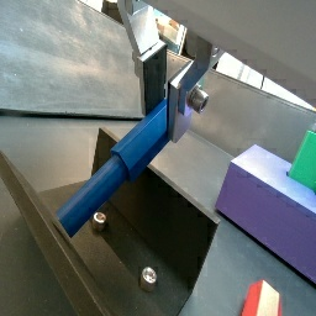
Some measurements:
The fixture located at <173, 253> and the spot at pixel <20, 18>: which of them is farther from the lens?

The spot at pixel <20, 18> is more distant.

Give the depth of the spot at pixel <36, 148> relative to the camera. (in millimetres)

Approximately 213 millimetres.

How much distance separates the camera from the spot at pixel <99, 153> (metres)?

It's about 0.180 metres away.

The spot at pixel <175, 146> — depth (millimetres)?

I'd say 409 millimetres.

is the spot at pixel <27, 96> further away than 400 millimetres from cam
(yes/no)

no

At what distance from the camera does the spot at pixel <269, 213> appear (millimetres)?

The camera is 212 millimetres from the spot at pixel <269, 213>.

